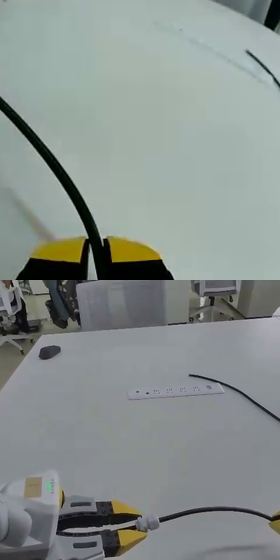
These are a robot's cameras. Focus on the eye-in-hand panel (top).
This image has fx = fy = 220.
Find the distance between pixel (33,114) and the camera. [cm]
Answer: Depth: 23 cm.
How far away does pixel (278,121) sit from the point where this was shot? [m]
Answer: Somewhere near 0.32 m.
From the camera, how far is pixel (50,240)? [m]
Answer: The camera is 0.15 m from pixel (50,240).
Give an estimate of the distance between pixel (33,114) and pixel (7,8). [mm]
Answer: They're about 490 mm apart.
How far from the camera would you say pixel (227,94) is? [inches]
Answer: It's about 13 in away.
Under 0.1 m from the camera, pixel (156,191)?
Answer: Nope.
